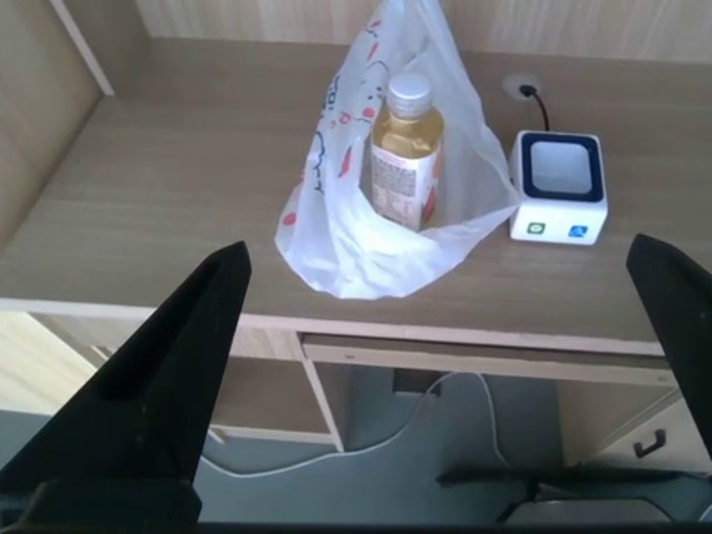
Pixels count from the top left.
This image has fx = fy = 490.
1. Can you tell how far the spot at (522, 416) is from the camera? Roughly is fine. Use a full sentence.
The distance between the lens and the spot at (522, 416) is 1.12 meters.
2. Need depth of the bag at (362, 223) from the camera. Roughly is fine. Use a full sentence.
From where the picture was taken, the bag at (362, 223) is about 0.42 meters away.
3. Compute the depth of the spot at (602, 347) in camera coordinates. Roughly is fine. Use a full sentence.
From where the picture was taken, the spot at (602, 347) is about 0.47 meters away.
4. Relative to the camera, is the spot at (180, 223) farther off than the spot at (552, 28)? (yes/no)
No
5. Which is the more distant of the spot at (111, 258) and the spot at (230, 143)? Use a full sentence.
Of the pair the spot at (111, 258) and the spot at (230, 143), the one farther out is the spot at (230, 143).
